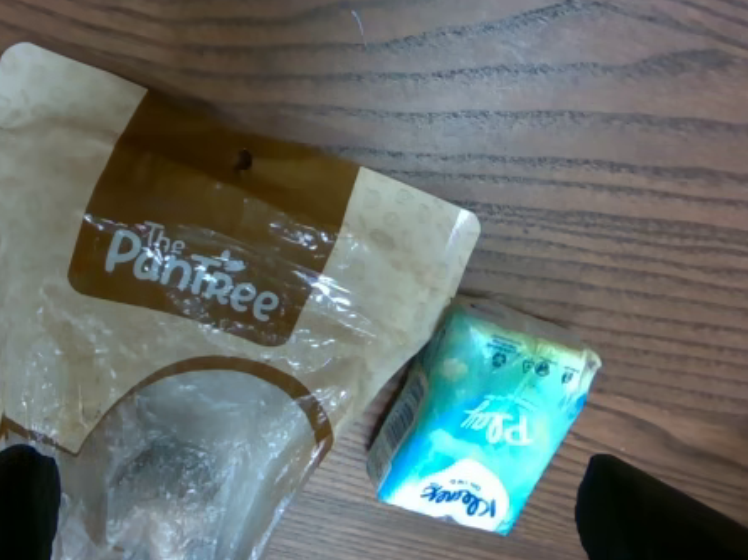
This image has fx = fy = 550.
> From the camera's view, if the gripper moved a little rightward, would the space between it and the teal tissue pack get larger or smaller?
smaller
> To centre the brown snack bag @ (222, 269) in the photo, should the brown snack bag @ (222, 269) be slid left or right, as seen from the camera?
right
